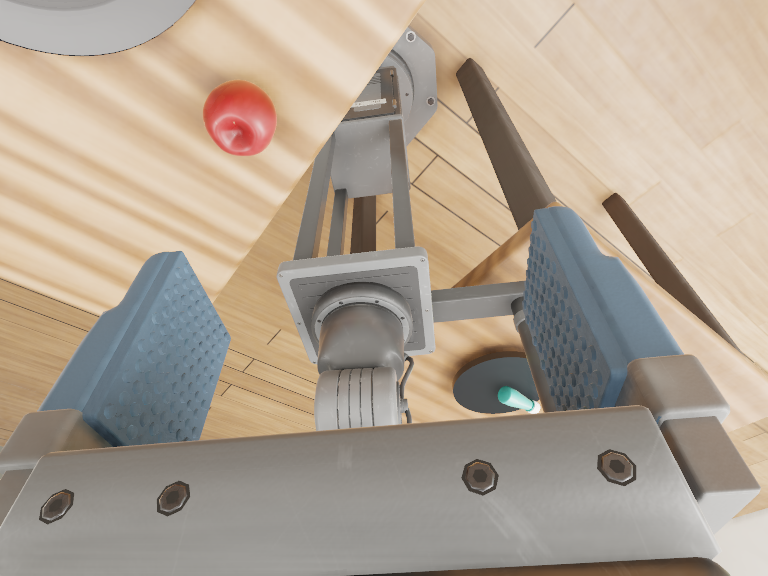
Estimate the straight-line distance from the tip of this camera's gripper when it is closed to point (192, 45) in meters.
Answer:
0.355

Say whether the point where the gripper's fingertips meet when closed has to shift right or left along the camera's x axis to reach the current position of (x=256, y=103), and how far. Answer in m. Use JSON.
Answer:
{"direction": "left", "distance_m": 0.097}

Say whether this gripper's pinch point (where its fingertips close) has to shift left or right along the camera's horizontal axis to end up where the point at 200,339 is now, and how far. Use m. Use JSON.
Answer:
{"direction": "left", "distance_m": 0.047}

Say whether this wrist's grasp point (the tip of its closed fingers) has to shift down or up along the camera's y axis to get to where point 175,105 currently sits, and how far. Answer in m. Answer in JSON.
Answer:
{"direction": "up", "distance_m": 0.167}

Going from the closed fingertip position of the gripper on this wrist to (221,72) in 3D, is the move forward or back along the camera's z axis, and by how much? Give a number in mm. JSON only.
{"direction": "forward", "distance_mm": 259}

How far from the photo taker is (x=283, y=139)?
17.04 inches

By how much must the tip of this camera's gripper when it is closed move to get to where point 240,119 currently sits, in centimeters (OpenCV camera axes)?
(-10.9, -13.3, 22.4)

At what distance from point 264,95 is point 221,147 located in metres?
0.057

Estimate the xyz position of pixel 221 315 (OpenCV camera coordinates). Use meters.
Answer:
(-0.700, 0.118, 1.903)

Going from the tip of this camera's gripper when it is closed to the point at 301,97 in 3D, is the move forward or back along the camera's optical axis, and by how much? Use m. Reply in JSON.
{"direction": "forward", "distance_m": 0.275}

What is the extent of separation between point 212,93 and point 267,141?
2.26 inches

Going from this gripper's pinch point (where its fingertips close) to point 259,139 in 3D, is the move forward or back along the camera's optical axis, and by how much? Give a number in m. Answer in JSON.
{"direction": "forward", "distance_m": 0.234}

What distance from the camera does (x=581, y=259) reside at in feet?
0.319

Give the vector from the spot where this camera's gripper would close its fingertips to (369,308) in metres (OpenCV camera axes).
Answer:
(-0.012, 0.027, 0.407)

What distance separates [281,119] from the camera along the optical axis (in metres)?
0.420

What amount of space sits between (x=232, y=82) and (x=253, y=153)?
0.193 feet

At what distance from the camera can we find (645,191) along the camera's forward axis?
59.62 inches

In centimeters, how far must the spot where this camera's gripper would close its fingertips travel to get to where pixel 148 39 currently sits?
35.5

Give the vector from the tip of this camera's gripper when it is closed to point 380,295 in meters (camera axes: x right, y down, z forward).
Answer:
(0.002, 0.011, 0.411)

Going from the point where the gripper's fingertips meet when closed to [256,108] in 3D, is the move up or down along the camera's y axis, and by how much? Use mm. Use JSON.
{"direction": "up", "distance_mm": 143}
